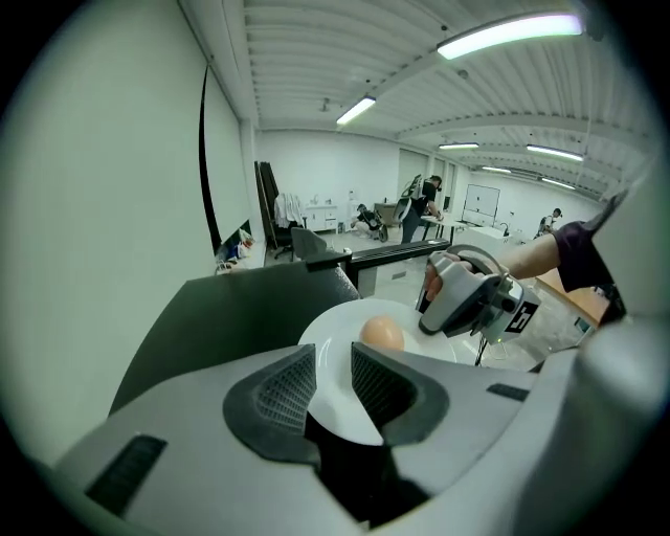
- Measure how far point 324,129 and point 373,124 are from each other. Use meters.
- Estimated: 1.26 m.
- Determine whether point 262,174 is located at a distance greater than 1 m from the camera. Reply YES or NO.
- YES
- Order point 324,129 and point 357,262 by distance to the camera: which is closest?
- Point 357,262, it seems.
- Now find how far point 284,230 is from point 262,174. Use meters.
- Roughly 1.21 m.
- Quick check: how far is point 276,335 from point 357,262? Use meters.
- ~0.24 m
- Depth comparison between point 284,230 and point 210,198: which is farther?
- Point 284,230 is further.
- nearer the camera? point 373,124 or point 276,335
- Point 276,335 is nearer.
